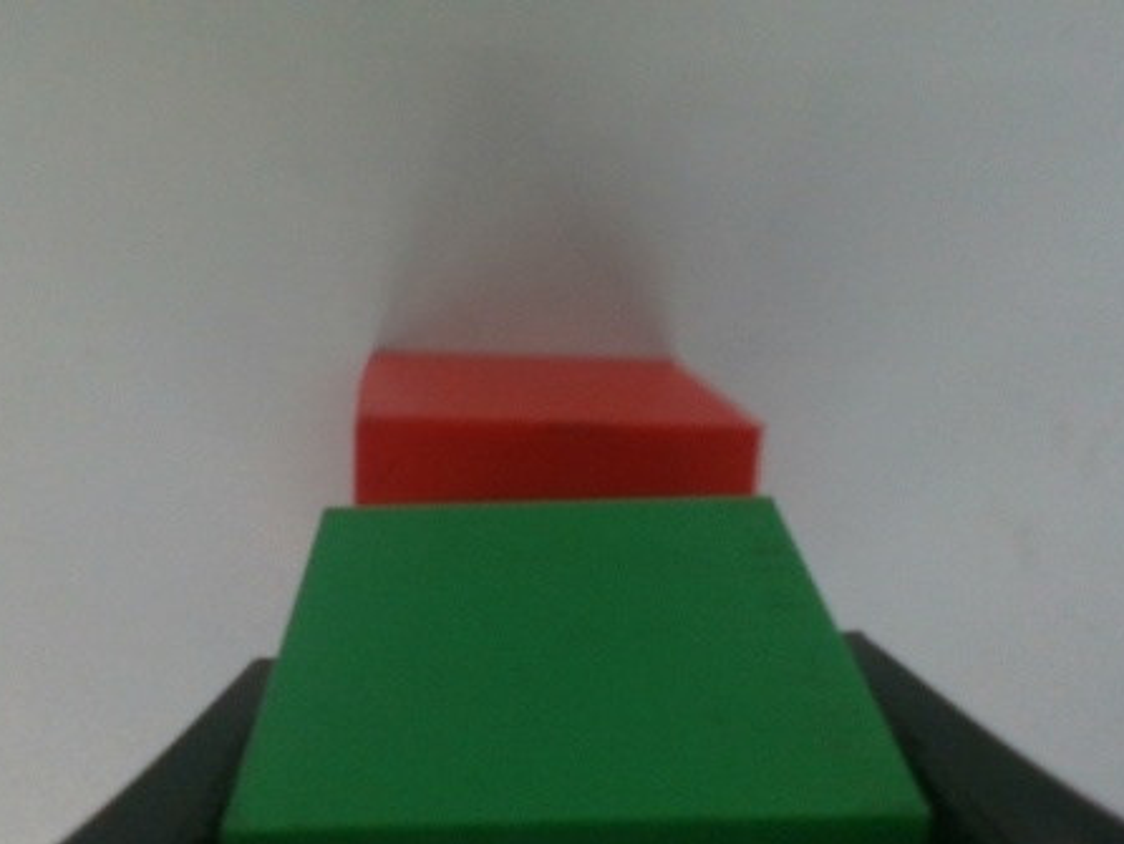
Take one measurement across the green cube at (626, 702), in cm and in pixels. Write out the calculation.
Physical size: about 4.9 cm
Opposite edges: (264, 708), (871, 699)
Size in the image = sqrt((871 - 264)^2 + (708 - 699)^2) = 607 px
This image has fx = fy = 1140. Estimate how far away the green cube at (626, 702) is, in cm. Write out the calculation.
Depth = focal length * physical size / size in the image = 1140 * 4.9 / 607 = 9.2 cm
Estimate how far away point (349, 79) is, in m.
0.169
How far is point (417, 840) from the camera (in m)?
0.080
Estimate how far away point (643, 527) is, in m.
0.112
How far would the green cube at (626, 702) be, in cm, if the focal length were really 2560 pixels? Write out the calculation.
Depth = focal length * physical size / size in the image = 2560 * 4.9 / 607 = 20.7 cm
